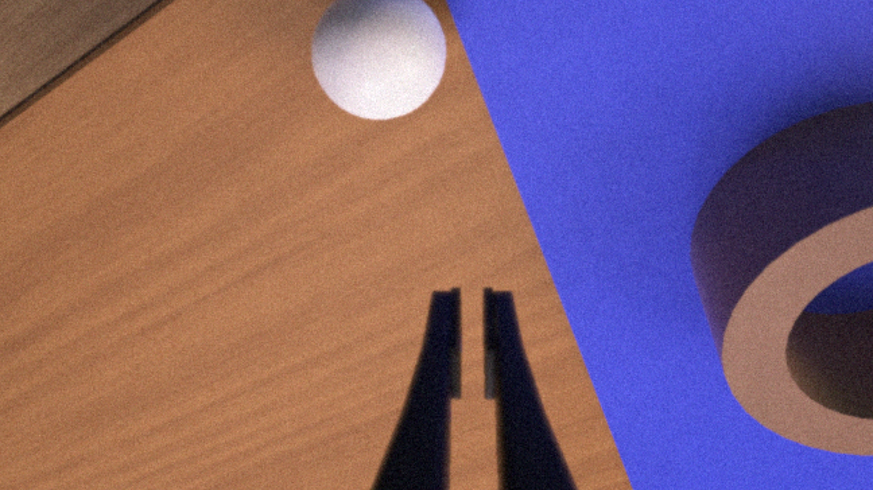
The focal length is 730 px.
Along the tool axis, the ball at (379, 51) sits beyond the tool tip by 8 centimeters.
The forward offset of the roll of tape at (798, 245) from the gripper's fingertips along the approach axis is 7 centimeters.
Right now, point (388, 280) is 17 centimeters from the gripper tips.
The Euclidean distance from the gripper fingertips to point (697, 139) is 14 centimeters.
